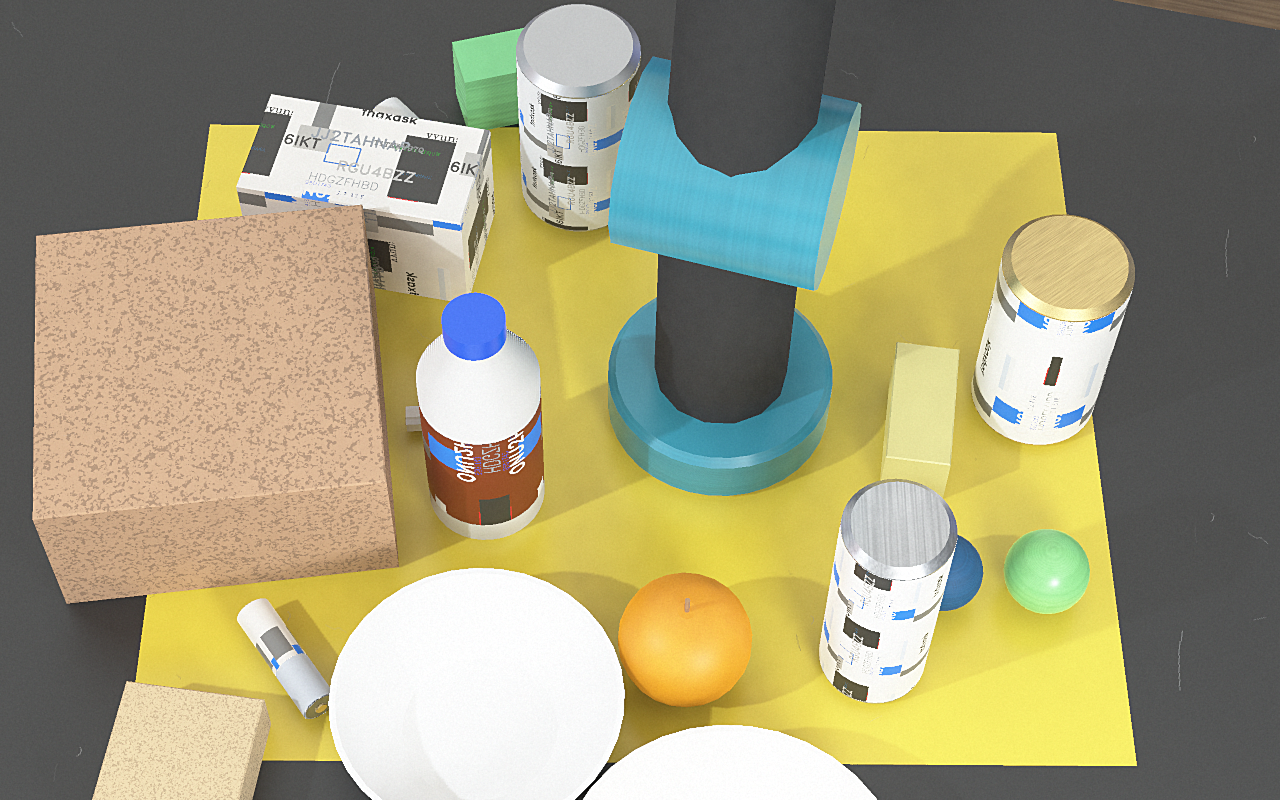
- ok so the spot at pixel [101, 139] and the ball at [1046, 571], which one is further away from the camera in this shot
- The spot at pixel [101, 139].
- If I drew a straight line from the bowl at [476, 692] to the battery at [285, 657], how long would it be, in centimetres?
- 9.5cm.
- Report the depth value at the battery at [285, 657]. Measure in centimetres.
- 113.0cm.
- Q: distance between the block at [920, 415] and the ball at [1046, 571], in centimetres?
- 11.0cm.
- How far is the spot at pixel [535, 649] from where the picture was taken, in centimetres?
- 114.2cm.
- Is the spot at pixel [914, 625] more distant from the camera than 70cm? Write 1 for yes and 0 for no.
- 1
